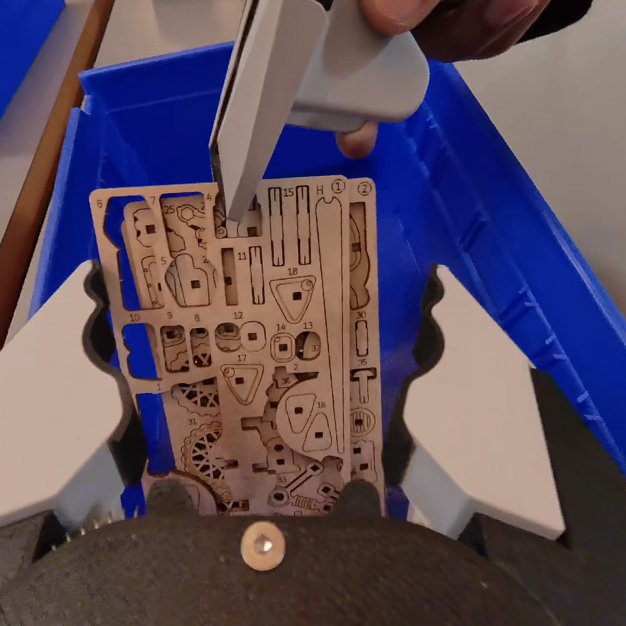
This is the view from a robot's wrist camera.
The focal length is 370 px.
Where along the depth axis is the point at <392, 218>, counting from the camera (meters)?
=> 0.282
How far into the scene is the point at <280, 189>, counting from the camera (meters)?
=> 0.131
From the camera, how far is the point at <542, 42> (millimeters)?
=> 371
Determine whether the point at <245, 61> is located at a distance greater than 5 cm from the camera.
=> yes
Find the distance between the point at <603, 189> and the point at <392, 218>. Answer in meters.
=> 0.152
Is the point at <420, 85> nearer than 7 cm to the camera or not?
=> no
